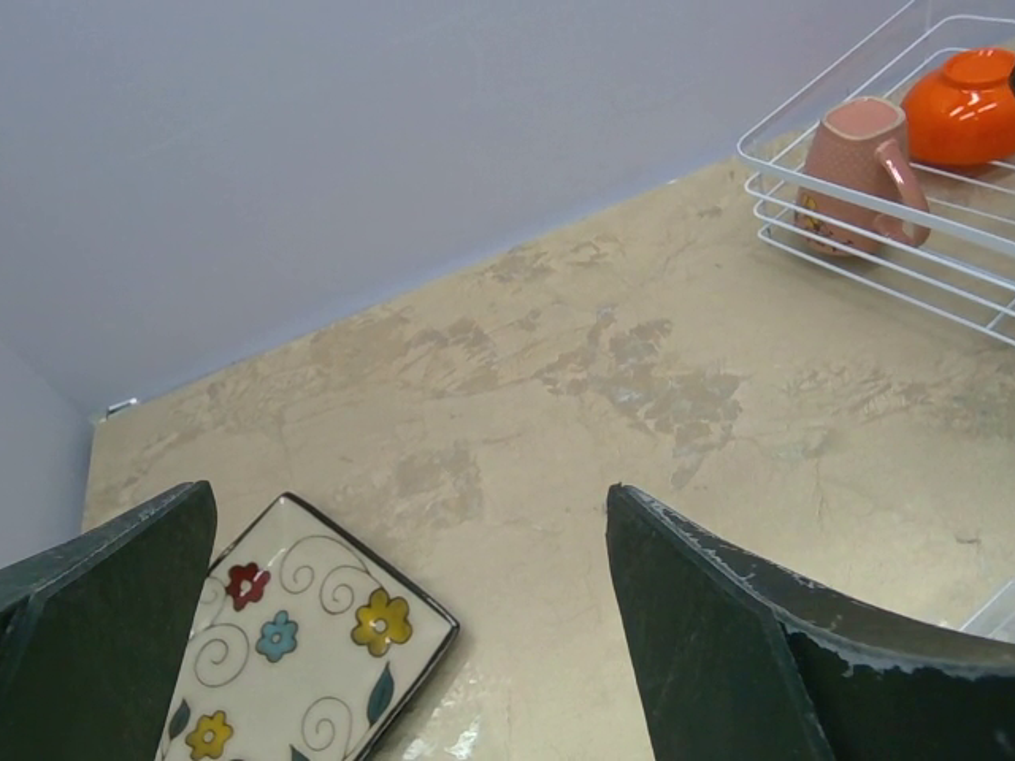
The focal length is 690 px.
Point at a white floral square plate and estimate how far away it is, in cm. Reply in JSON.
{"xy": [322, 638], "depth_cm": 51.2}
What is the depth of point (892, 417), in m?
0.495
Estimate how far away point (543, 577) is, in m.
0.502
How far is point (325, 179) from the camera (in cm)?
65.5
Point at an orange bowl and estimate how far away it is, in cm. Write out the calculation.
Location: (972, 127)
Endpoints: (953, 56), (980, 164)
Apparent size = sqrt((980 - 953)**2 + (164 - 56)**2) = 111 px
Physical size ~ 9.5 cm
Distance = focal length * physical size / apparent size = 690 * 9.5 / 111 = 59.1 cm
